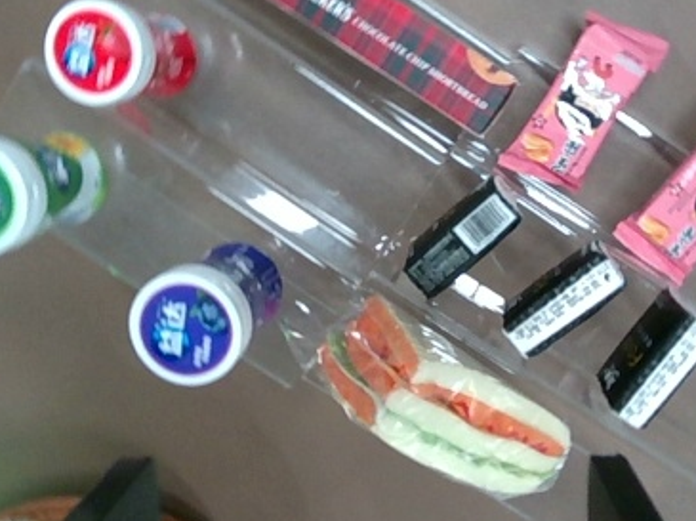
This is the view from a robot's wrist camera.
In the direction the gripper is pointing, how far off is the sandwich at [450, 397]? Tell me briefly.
Roughly 7.0 inches.

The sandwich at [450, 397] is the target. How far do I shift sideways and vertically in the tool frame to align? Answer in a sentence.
Shift 0.8 inches to the right and 2.2 inches down.

